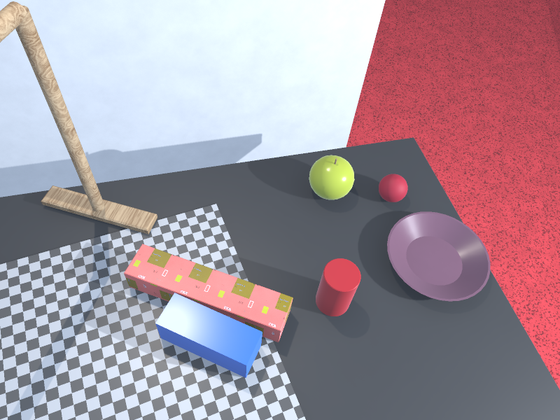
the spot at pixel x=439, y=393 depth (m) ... 0.550
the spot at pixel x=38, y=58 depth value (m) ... 0.447
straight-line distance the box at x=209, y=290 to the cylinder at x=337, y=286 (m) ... 0.153
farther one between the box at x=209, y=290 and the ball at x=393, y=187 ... ball
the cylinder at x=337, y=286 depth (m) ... 0.542
